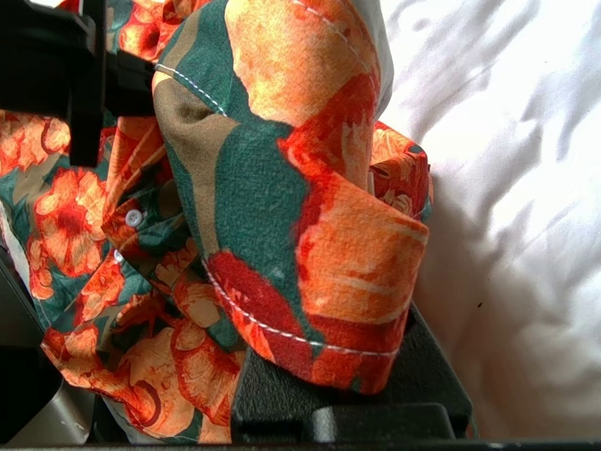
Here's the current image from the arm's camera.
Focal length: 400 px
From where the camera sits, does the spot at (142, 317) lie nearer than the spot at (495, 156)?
no
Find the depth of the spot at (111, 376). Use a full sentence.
From where the picture was taken, the spot at (111, 376) is about 0.34 m away.
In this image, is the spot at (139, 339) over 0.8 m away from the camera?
no
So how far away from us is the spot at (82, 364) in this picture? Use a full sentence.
The spot at (82, 364) has a depth from the camera of 0.34 m.
